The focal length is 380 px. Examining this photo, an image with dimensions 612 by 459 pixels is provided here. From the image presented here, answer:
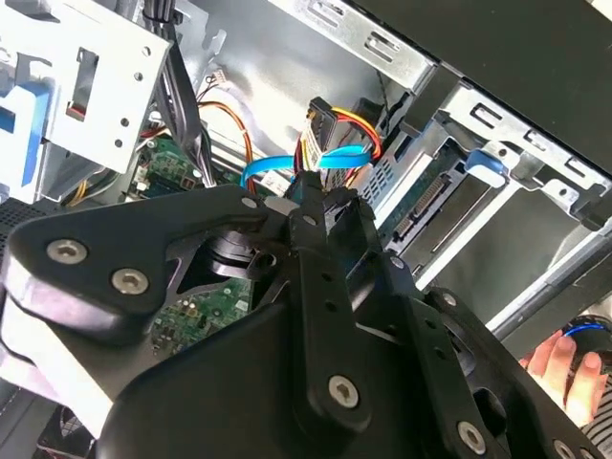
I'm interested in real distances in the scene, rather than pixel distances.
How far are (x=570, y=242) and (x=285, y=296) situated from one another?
161 mm

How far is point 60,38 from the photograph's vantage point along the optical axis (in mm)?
138

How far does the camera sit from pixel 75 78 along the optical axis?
145mm

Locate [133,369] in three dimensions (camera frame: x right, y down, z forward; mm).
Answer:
(-29, 24, 64)

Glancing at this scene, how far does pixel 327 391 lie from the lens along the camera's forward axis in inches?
2.43

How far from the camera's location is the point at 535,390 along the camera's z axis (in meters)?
0.09

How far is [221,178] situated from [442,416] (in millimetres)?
224

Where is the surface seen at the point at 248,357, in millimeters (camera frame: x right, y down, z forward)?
(-10, 24, 69)

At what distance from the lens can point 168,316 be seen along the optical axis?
412 millimetres

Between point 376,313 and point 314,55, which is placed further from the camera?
point 314,55

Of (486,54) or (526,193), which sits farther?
(526,193)

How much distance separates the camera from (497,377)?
0.10 metres

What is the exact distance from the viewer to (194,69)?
239 mm

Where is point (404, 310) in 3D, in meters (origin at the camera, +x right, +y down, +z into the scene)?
(0.025, 0.021, 0.096)

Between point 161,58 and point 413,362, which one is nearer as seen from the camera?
point 413,362

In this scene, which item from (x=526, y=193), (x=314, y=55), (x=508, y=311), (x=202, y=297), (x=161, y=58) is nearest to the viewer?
(x=161, y=58)

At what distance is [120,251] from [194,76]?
199 mm

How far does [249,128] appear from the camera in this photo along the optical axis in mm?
318

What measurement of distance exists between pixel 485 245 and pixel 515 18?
0.565ft

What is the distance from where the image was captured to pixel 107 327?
63 millimetres

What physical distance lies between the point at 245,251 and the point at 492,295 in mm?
190

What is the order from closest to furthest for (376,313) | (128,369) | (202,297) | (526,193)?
(128,369)
(376,313)
(526,193)
(202,297)
